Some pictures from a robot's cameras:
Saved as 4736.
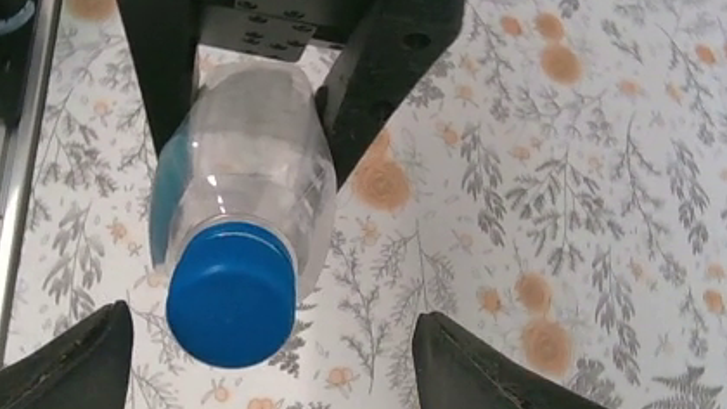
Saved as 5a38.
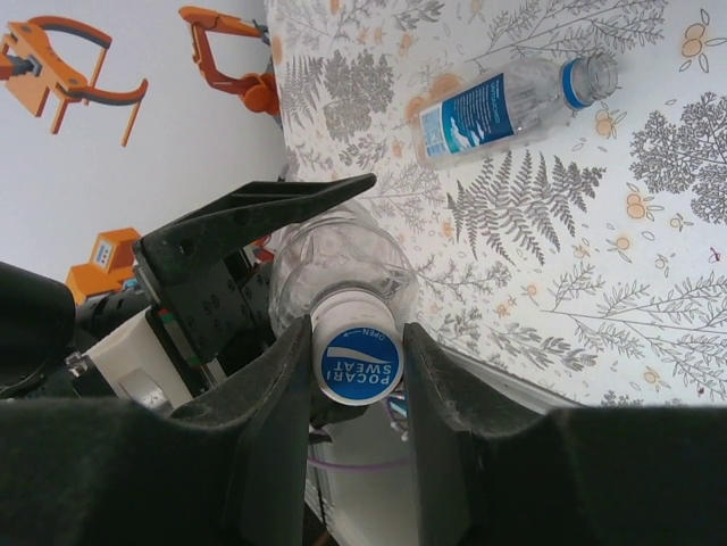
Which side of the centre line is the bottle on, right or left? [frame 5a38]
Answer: right
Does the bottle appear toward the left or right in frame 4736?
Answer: left
